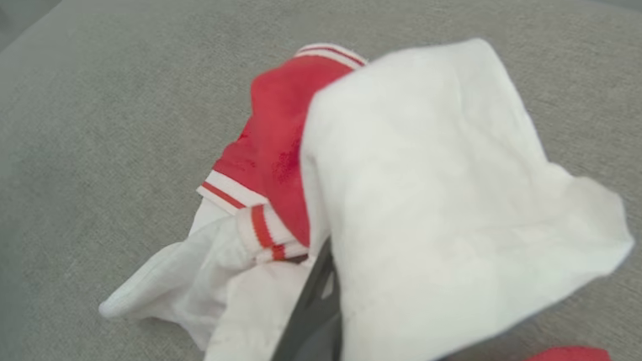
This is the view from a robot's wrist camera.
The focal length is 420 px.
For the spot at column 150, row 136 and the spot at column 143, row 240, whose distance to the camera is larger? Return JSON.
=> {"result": "spot at column 150, row 136"}
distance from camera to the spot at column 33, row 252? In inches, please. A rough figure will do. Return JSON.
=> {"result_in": 11}
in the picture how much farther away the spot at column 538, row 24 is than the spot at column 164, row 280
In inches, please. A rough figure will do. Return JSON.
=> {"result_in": 3}
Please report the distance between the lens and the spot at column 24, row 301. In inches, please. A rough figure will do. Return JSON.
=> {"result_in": 10}
